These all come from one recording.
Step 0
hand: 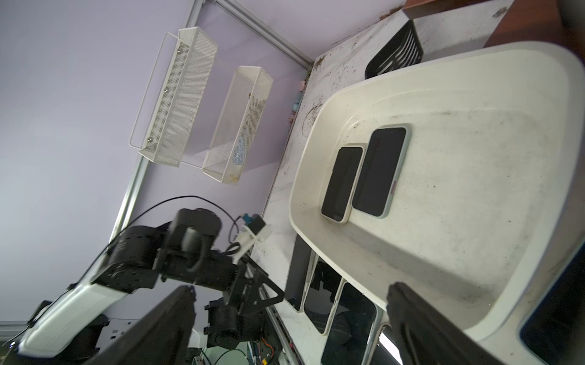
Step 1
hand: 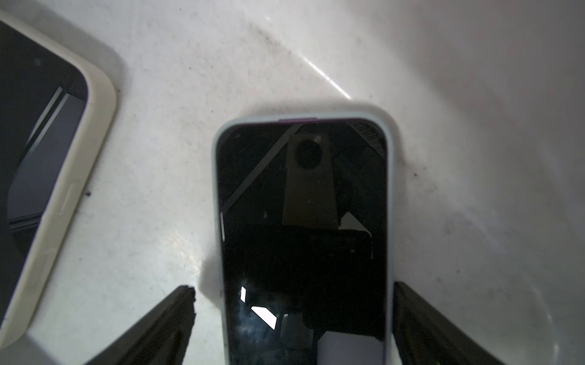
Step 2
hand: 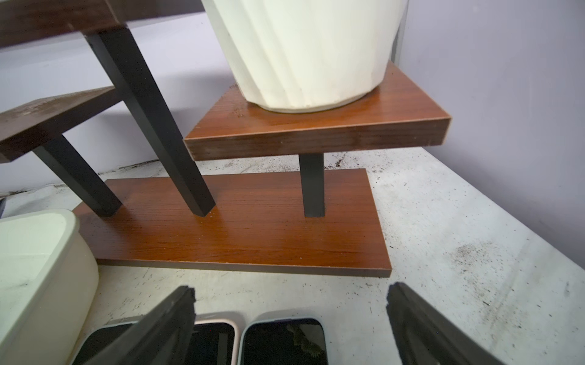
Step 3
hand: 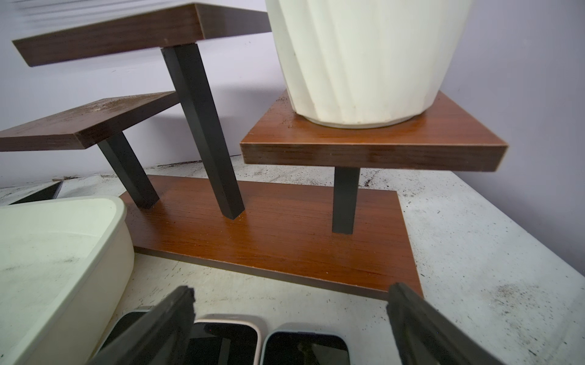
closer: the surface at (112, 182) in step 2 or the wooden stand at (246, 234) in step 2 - The wooden stand at (246, 234) in step 2.
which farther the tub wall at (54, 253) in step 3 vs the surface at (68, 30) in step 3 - The tub wall at (54, 253) in step 3.
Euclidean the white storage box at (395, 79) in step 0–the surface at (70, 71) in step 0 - 75 centimetres.
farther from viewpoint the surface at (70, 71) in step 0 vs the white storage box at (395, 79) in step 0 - The surface at (70, 71) in step 0.
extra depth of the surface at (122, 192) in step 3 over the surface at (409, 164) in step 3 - 30 centimetres.
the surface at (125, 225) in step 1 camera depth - 10 centimetres.
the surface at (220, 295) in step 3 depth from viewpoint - 23 centimetres.
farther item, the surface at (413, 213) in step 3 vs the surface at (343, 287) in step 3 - The surface at (413, 213) in step 3.
